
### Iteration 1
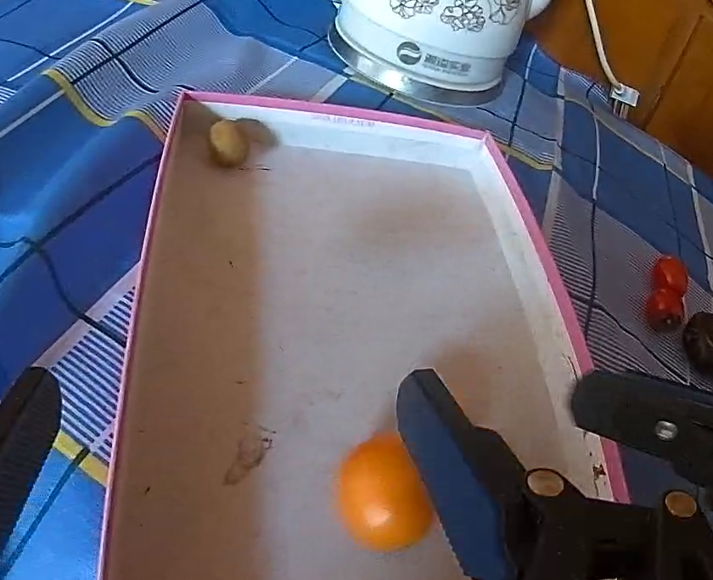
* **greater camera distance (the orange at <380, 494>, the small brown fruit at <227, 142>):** small brown fruit
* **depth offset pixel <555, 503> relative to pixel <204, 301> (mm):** -135

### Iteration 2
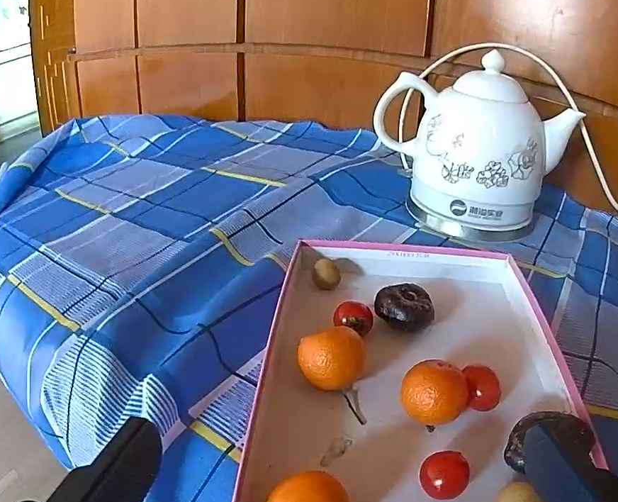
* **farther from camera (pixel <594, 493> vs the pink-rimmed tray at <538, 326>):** pink-rimmed tray at <538, 326>
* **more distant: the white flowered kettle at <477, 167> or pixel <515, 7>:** pixel <515, 7>
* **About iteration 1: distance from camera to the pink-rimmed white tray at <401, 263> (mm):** 260
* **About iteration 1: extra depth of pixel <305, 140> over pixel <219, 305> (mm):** 78
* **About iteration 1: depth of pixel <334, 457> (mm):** 189
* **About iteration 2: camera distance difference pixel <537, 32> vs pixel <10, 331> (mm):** 142
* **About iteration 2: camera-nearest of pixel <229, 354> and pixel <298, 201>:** pixel <229, 354>
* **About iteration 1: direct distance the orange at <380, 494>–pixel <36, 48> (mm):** 369
